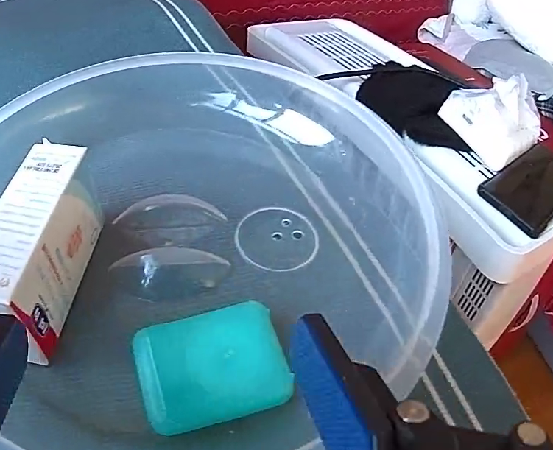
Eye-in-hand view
[request] Need depth of the phone at (532, 186) from the camera. (in mm) Leave out the unit.
[reply] 411
[request] Estimate the true distance between the white appliance at (462, 171) and the phone at (532, 186). (in mm) Leave out the unit.
[reply] 80
[request] Is the separation between the point at (157, 46) and the camera under 220 millimeters? Yes or no?
[reply] No.
[request] What distance separates the white appliance at (462, 171) from the camera? (in mm) Leave out the unit.
[reply] 428
[request] As seen in the photo, which lies farther from the camera: the teal case at (211, 367) or the point at (476, 204)?
[reply] point at (476, 204)
[request] What's the camera depth reading for the point at (488, 290)? (in mm) Leave out the unit.
[reply] 430
[request] How far does the point at (411, 440) lie from the point of view of this shot? (in mm) Leave out the unit.
[reply] 74
[request] Along the viewing direction, how far away is the point at (18, 345)? (in mm) Leave out the unit.
[reply] 92
